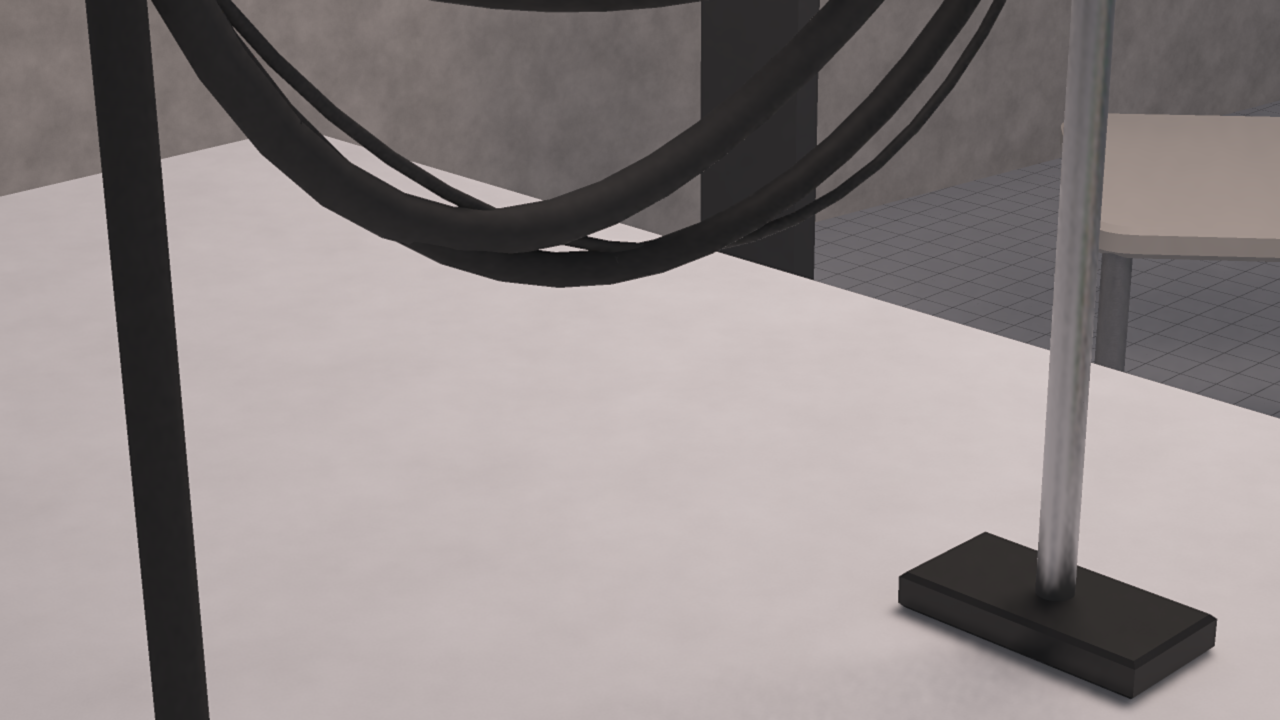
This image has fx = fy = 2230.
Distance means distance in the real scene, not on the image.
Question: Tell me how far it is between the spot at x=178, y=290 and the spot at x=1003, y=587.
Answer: 54.0 cm

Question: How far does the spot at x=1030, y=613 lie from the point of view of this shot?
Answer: 80.1 cm

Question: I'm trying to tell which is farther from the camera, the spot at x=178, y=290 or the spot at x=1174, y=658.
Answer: The spot at x=178, y=290

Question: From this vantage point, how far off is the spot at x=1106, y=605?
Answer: 80.7 cm

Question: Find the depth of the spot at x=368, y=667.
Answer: 79.9 cm

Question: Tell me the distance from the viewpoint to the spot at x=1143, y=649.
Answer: 77.6 cm

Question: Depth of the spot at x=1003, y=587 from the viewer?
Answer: 82.1 cm

